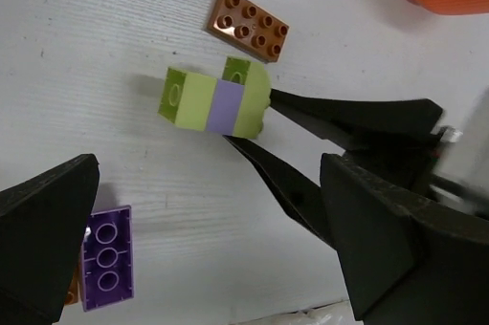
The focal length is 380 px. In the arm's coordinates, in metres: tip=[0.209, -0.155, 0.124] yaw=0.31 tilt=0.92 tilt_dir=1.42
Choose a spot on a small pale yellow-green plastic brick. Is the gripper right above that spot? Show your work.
Small pale yellow-green plastic brick: at (187, 97)
Going straight down, the gripper lands at: (124, 131)
Offset right in the image ≈ 0.019 m
Offset up in the image ≈ 0.023 m
Image right, in the arm's axes = (cos(yaw), sin(yaw)) = (cos(0.31), sin(0.31)) = (0.952, 0.305)
Image up, in the arm's axes = (-sin(yaw), cos(yaw)) = (-0.305, 0.952)
Move = offset right × image right + offset up × image up = 0.019 × (0.952, 0.305) + 0.023 × (-0.305, 0.952) = (0.011, 0.028) m
New position = tip + move = (0.209, -0.155) + (0.011, 0.028) = (0.220, -0.127) m
Length of the move = √(0.011² + 0.028²) = 0.030 m
Lined up (within 0.02 m)? 0.030 ≥ 0.02, so no
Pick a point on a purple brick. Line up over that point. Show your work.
Purple brick: at (106, 247)
Going straight down, the gripper lands at: (124, 131)
Offset right in the image ≈ -0.018 m
Offset up in the image ≈ -0.070 m
Image right, in the arm's axes = (cos(yaw), sin(yaw)) = (cos(0.31), sin(0.31)) = (0.952, 0.305)
Image up, in the arm's axes = (-sin(yaw), cos(yaw)) = (-0.305, 0.952)
Move = offset right × image right + offset up × image up = -0.018 × (0.952, 0.305) + (-0.070) × (-0.305, 0.952) = (0.004, -0.072) m
New position = tip + move = (0.209, -0.155) + (0.004, -0.072) = (0.213, -0.227) m
Length of the move = √(0.004² + (-0.072)²) = 0.072 m
Lined up before the move (within 0.02 m)? 0.072 ≥ 0.02, so no
